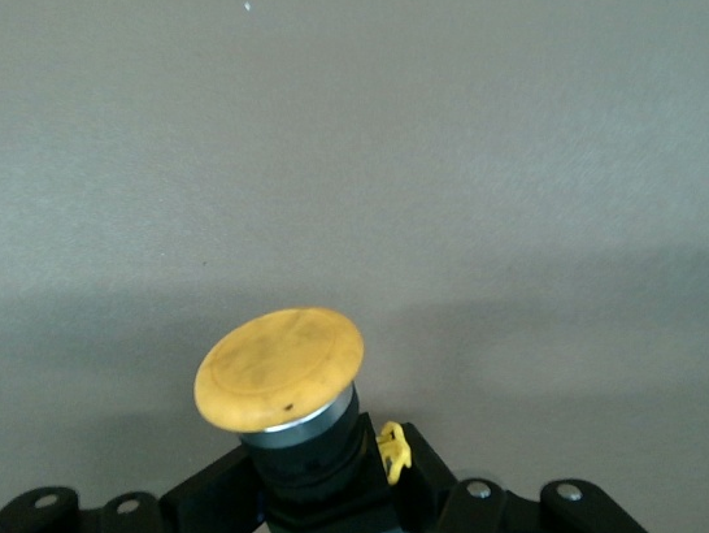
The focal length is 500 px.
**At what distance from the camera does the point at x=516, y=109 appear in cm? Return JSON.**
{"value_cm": 20.3}

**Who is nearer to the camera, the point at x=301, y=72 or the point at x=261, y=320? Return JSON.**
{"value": "point at x=261, y=320"}

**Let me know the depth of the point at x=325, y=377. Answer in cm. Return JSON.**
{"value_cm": 11.2}

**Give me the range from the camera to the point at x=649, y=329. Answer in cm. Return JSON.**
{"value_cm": 20.3}

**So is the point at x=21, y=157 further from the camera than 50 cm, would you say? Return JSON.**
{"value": false}

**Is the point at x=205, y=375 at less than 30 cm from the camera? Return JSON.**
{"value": true}

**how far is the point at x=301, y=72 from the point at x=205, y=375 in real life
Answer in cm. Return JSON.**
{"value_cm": 13.8}

